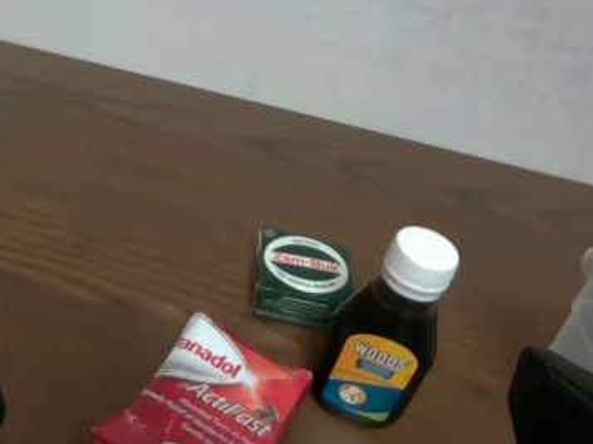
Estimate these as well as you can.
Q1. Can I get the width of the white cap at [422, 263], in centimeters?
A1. 2.9 centimeters

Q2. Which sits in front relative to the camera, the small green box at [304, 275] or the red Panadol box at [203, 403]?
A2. The red Panadol box

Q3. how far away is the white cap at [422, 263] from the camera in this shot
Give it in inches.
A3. 9.1 inches

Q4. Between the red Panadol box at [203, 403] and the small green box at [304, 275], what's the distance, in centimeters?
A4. 12.4 centimeters

